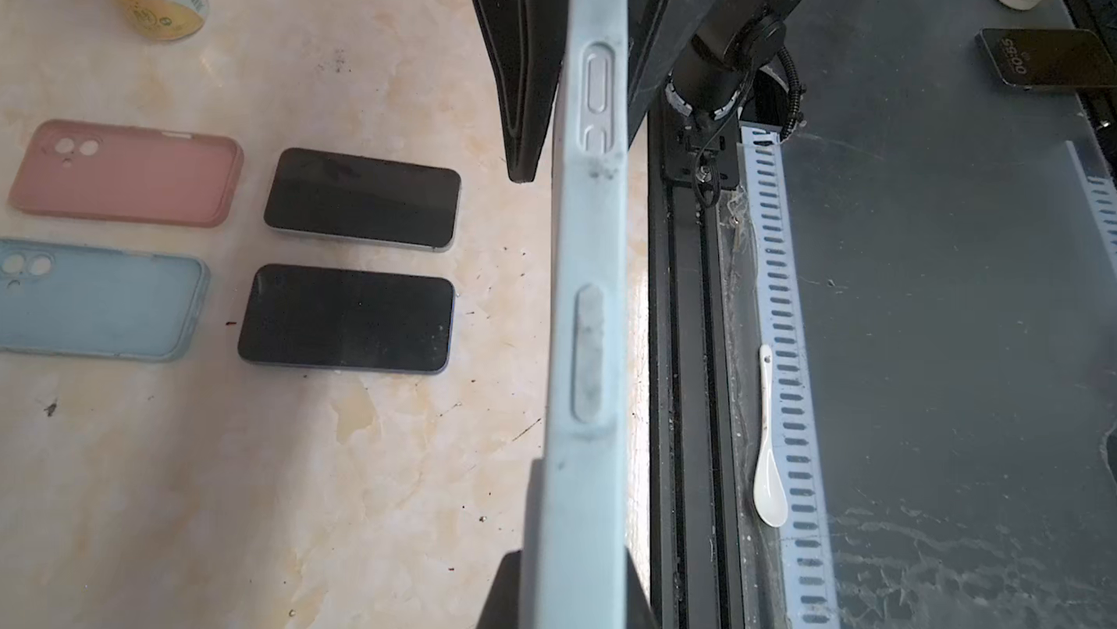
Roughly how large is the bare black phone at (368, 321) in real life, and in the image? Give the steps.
Actual size ~ 14.8 cm
Edges: (246, 311), (450, 328)
Apparent size = sqrt((450 - 246)**2 + (328 - 311)**2) = 205 px
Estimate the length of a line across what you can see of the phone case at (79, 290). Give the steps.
Actual size ~ 7.5 cm
Edges: (72, 354), (84, 247)
Apparent size = sqrt((84 - 72)**2 + (354 - 247)**2) = 108 px
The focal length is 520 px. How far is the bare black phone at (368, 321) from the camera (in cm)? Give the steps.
Distance = focal length * actual size / apparent size = 520 * 14.8 / 205 = 37.5 cm
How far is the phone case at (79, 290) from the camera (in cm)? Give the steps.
Distance = focal length * actual size / apparent size = 520 * 7.5 / 108 = 36.1 cm
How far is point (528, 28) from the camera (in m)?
0.152
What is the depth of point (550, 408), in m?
0.069
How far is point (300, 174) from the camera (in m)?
0.426
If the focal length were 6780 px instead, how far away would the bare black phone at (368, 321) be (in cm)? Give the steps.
Distance = focal length * actual size / apparent size = 6780 * 14.8 / 205 = 489.5 cm
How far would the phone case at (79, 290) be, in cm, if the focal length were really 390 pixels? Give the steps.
Distance = focal length * actual size / apparent size = 390 * 7.5 / 108 = 27.1 cm
